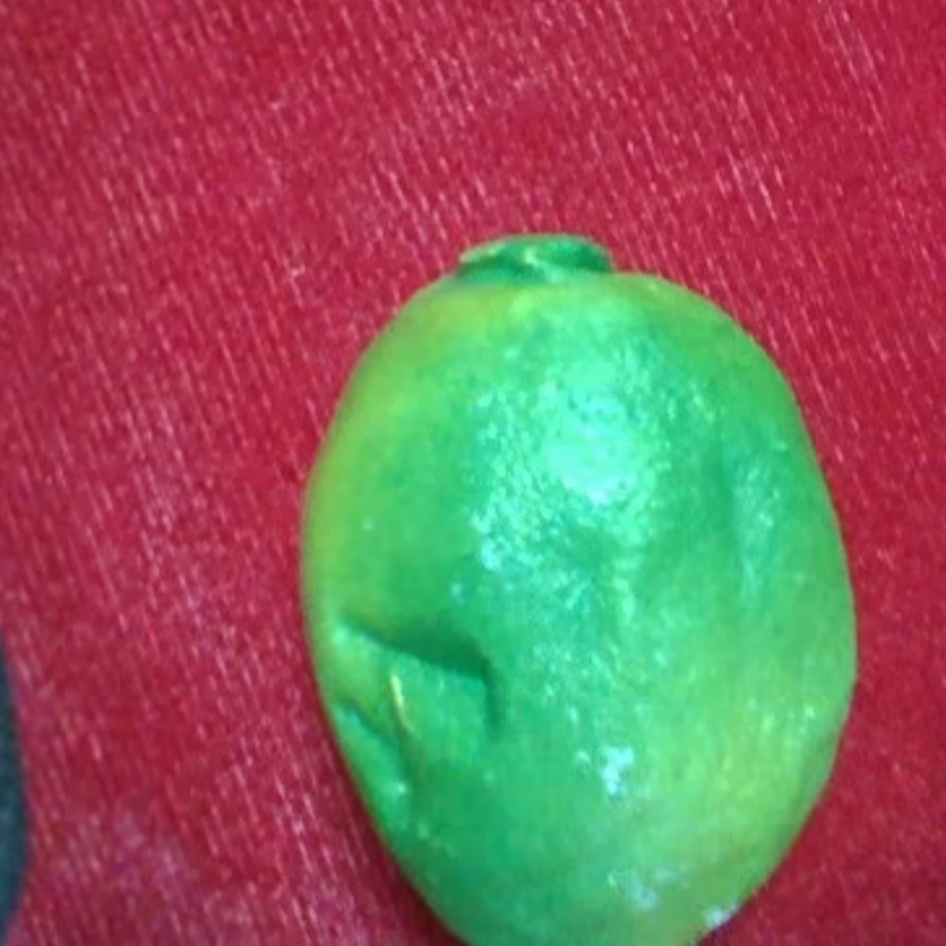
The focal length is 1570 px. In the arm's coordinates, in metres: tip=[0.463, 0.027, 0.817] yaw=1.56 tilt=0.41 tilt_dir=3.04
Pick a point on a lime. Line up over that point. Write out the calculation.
Lime: at (579, 613)
Where the gripper would land: (595, 649)
Gap right in the picture: about -0.001 m
Gap up in the picture: about 0.004 m
Picture right, in the arm's axes = (cos(yaw), sin(yaw)) = (cos(1.56), sin(1.56)) = (0.011, 1.000)
Picture up, in the arm's axes = (-sin(yaw), cos(yaw)) = (-1.000, 0.011)
Move = gap right * picture right + gap up * picture up = -0.001 * (0.011, 1.000) + 0.004 * (-1.000, 0.011) = (-0.004, -0.001) m
Goal = tip + move = (0.463, 0.027) + (-0.004, -0.001) = (0.459, 0.026) m
Distance to move = sqrt((-0.004)^2 + (-0.001)^2) = 0.004 m
Lined up already (within 0.02 m)? 0.004 < 0.02, so yes
